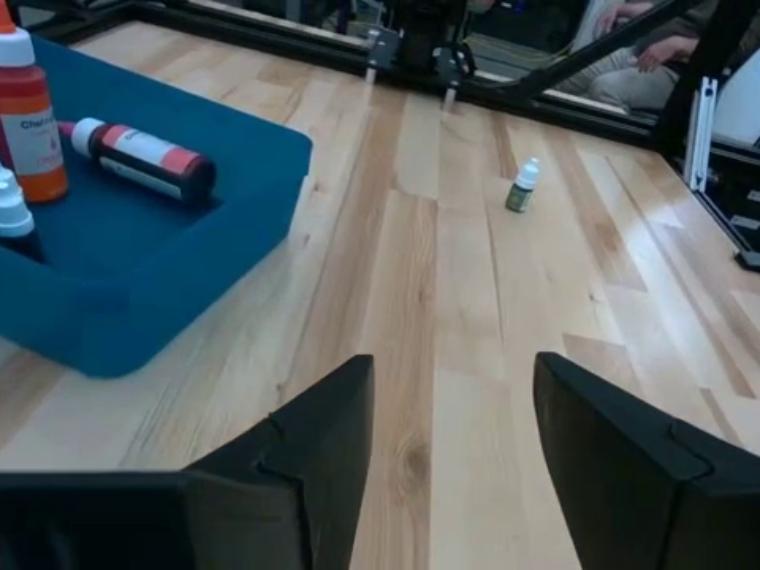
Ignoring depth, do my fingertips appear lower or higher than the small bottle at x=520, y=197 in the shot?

Lower.

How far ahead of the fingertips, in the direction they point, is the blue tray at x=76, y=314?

9.3 cm.

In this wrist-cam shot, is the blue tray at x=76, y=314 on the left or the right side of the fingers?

Left.

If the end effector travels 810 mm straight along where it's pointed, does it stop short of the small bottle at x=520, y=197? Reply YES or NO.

NO.

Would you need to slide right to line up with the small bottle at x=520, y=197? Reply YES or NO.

YES.

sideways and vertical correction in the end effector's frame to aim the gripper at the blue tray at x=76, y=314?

14.7 cm left, then 2.4 cm down.

